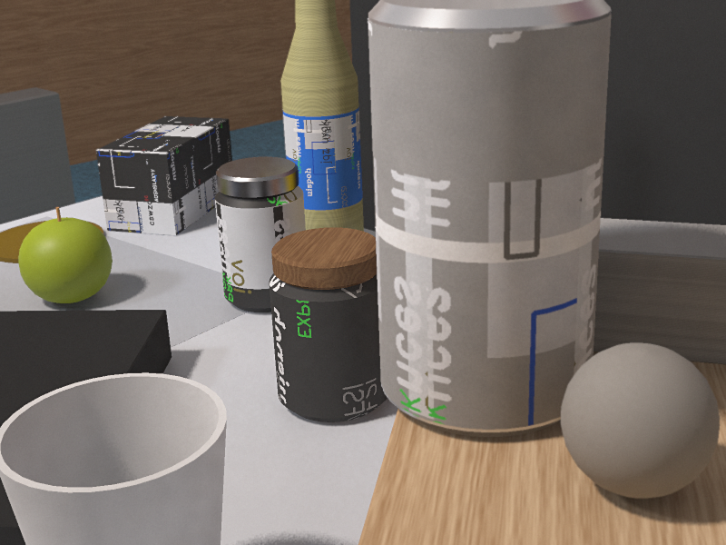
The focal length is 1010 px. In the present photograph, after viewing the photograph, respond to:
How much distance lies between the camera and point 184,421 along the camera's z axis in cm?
41.5

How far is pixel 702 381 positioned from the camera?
252 mm

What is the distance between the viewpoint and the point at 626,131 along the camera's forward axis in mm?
972

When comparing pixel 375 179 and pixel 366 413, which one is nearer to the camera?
pixel 375 179

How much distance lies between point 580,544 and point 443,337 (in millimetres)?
67

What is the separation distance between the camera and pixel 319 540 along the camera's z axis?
18.47 inches

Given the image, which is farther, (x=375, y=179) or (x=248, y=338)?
(x=248, y=338)

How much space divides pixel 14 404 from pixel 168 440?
0.488 feet

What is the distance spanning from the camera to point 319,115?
76.7 centimetres

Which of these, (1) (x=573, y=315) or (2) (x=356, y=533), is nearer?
(1) (x=573, y=315)

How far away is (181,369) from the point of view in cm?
63.7

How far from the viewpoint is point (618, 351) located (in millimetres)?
256

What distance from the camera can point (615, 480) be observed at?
250 millimetres

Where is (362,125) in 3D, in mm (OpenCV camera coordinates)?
(-1, -179, 1227)

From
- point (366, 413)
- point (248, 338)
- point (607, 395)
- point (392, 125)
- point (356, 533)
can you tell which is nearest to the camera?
point (607, 395)

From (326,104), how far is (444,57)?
520 millimetres

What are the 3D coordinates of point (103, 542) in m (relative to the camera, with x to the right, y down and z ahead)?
(-0.090, 0.094, 0.351)

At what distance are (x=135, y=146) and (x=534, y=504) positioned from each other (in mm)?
673

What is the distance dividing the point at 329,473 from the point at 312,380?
57mm

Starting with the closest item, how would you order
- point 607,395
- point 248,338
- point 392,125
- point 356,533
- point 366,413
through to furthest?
1. point 607,395
2. point 392,125
3. point 356,533
4. point 366,413
5. point 248,338

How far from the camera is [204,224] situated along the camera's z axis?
89.7cm

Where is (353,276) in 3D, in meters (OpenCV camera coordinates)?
(-0.005, 0.002, 0.536)

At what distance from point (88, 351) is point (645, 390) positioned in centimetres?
41.2
